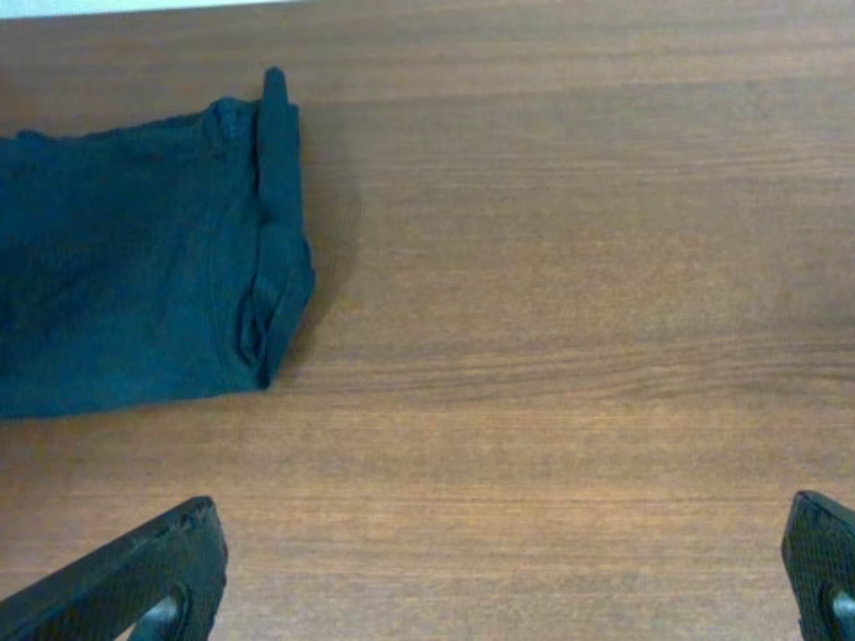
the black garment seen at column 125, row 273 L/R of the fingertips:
Left
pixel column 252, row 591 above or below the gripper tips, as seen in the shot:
Below
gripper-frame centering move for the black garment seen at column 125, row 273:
25.9 cm to the left, then 6.8 cm down
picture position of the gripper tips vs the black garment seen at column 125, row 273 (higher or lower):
Lower
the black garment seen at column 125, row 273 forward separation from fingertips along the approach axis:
28.9 cm
